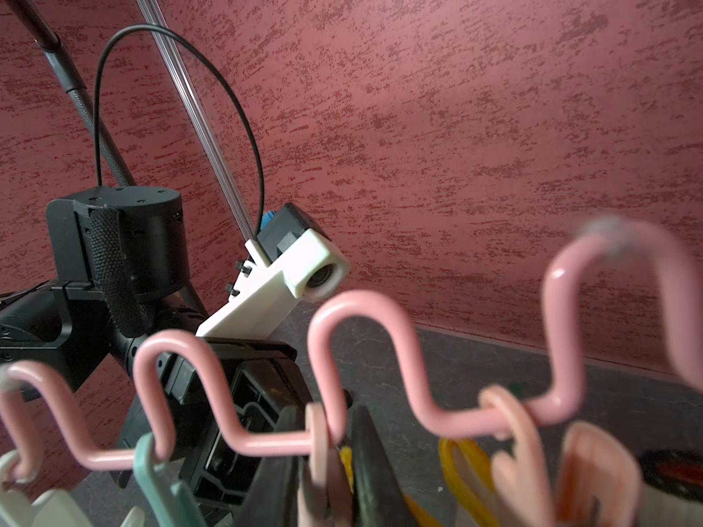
Which object lies further away from the lens, the surface at x=230, y=347 or the pink clothespin at x=321, y=438?
Answer:
the surface at x=230, y=347
Which object lies further away from the lens, the surface at x=240, y=178 or the surface at x=69, y=134?
Answer:
the surface at x=240, y=178
Which object lies further away from the lens, the surface at x=421, y=228 or the surface at x=610, y=475?
Answer:
the surface at x=421, y=228
Which object lies further away from the lens, the surface at x=235, y=308 or the surface at x=393, y=193?
Answer:
the surface at x=393, y=193
Using depth, how far is the pink clothespin at x=321, y=438 from the surface at x=393, y=193?
Answer:
21.8 inches
Between the surface at x=240, y=178 and the surface at x=69, y=134, how far is it?
Answer:
15.5 inches
Report the point-to-point distance between the surface at x=421, y=228 and the surface at x=610, y=475.
Answer:
21.0 inches
From the surface at x=230, y=347, how far is the surface at x=235, y=308?
Answer:
0.8 inches
